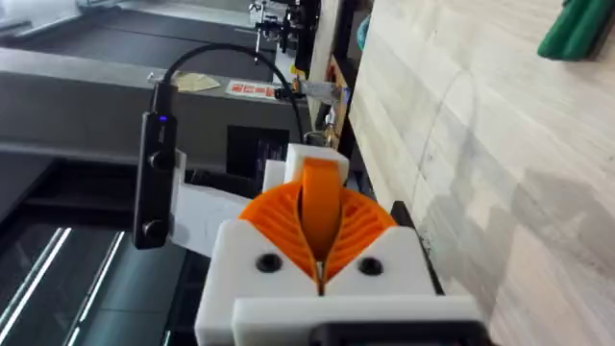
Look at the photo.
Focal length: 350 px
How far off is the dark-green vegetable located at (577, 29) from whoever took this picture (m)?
0.21 m
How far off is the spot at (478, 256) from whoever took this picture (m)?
0.31 m
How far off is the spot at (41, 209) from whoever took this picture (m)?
2.91 m
